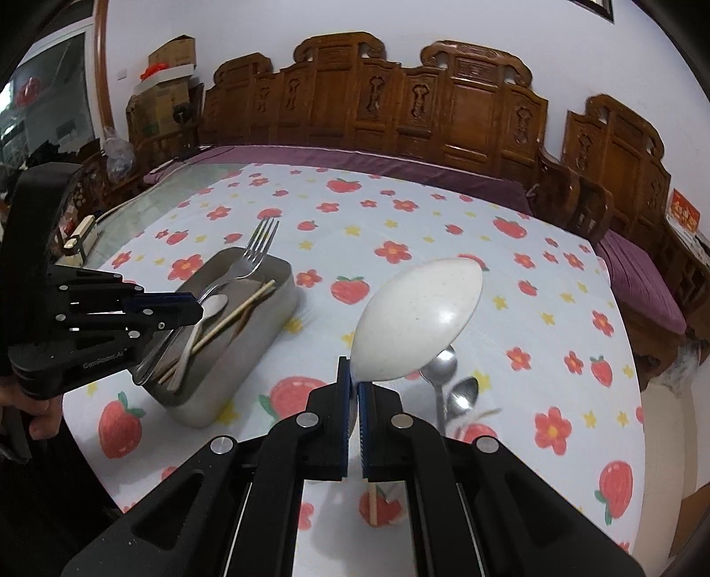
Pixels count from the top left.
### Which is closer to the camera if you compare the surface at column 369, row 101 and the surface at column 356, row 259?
The surface at column 356, row 259

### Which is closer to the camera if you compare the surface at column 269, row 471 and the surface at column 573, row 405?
The surface at column 269, row 471

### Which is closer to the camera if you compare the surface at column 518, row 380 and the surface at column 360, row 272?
The surface at column 518, row 380

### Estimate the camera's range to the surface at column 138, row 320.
126mm

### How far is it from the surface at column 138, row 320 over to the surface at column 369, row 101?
1370mm

